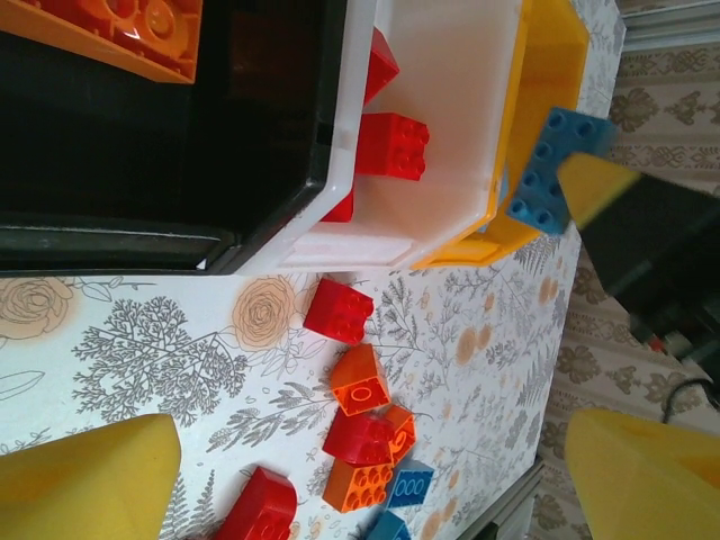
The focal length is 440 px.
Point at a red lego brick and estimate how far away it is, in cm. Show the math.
Pixel: (390, 140)
Edges: (389, 176), (396, 114)
Size in the image = sqrt((396 - 389)**2 + (176 - 114)**2) = 62 px
Real size ~ 3.1 cm
Distance from the camera = focal length * real size / size in the image = 440 * 3.1 / 62 = 22.0 cm
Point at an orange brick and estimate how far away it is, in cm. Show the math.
Pixel: (353, 488)
Edges: (356, 508), (359, 466)
Size in the image = sqrt((359 - 356)**2 + (508 - 466)**2) = 42 px
Real size ~ 3.0 cm
Distance from the camera = focal length * real size / size in the image = 440 * 3.0 / 42 = 31.4 cm
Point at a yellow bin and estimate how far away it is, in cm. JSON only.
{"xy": [554, 38], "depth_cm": 29.4}
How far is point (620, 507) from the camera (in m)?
0.076
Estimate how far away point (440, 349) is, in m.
0.398
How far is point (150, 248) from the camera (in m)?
0.142
